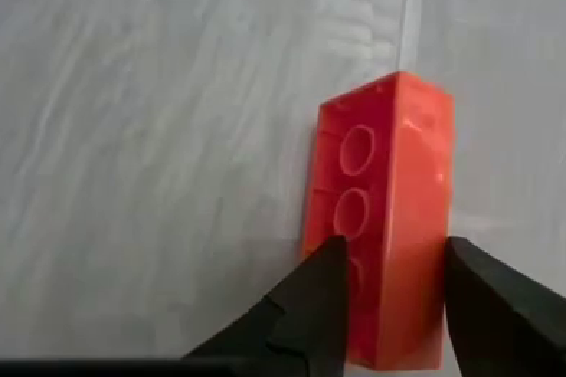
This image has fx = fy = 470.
Q1. Alignment to the orange brick at pixel (379, 239), two components please: lateral and vertical. Measure in metres. A rough figure will do.
A1. left by 0.00 / up by 0.01

